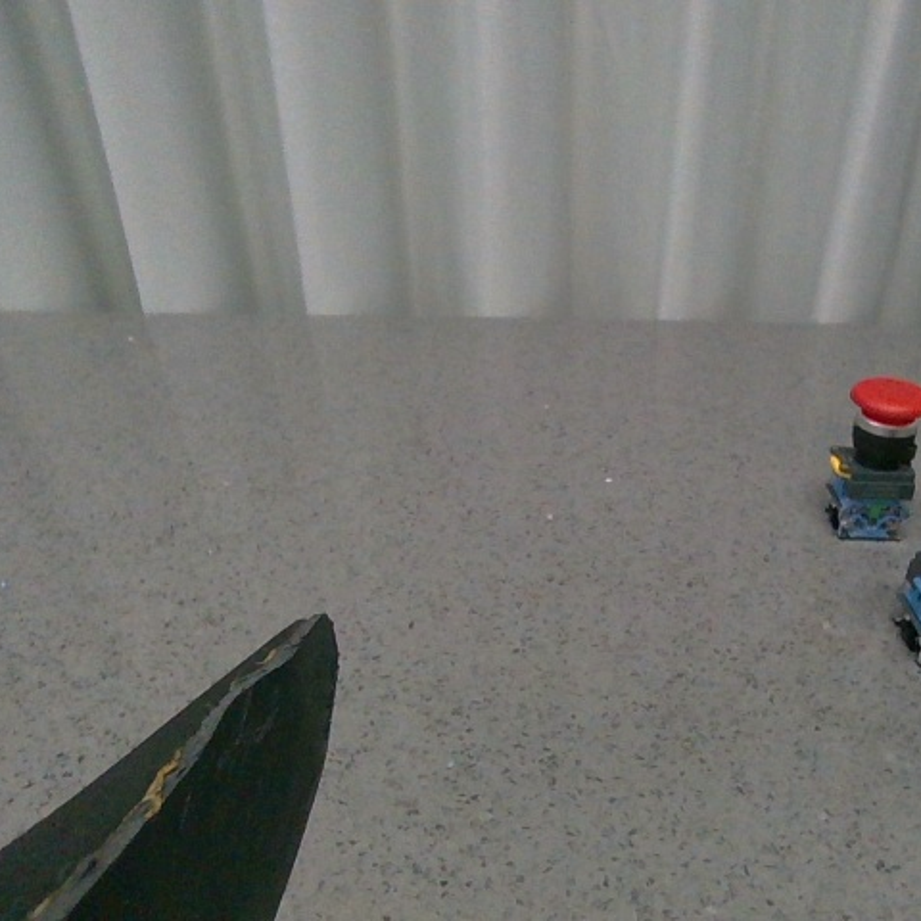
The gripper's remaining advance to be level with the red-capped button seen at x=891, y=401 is 24.4 cm.
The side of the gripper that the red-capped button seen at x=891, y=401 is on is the right.
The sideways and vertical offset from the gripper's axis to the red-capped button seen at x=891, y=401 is 14.0 cm right and 7.9 cm down.
